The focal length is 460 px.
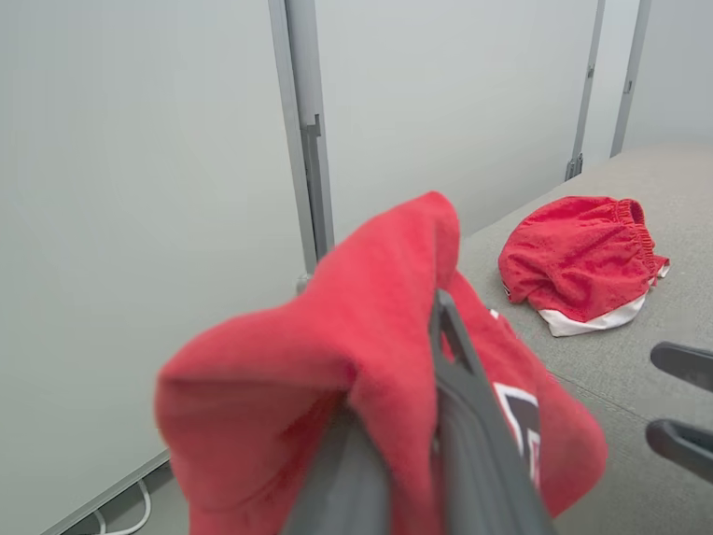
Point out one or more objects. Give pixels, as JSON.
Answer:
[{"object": "fabric", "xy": [295, 389]}]

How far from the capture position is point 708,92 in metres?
1.108

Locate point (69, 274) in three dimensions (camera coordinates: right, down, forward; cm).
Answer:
(-31.8, 0.7, 55.6)

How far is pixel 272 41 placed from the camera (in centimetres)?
63.9

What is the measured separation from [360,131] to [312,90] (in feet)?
0.386

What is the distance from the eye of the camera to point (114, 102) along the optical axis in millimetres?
535

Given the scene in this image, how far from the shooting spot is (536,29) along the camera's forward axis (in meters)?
1.045

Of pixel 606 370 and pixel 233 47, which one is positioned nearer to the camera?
pixel 606 370

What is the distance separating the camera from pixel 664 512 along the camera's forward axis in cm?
33.5

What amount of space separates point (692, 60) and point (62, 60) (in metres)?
1.401

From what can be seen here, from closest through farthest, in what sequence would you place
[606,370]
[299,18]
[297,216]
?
[606,370] < [299,18] < [297,216]

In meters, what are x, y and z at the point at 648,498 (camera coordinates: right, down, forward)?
(0.243, 0.194, 0.345)

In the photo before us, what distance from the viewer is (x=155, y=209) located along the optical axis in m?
0.600

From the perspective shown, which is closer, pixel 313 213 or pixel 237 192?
pixel 237 192

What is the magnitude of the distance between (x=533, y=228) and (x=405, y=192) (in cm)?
44.7

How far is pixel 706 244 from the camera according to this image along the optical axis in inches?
20.81

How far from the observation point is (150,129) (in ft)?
1.865

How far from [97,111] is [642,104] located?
139.9 cm
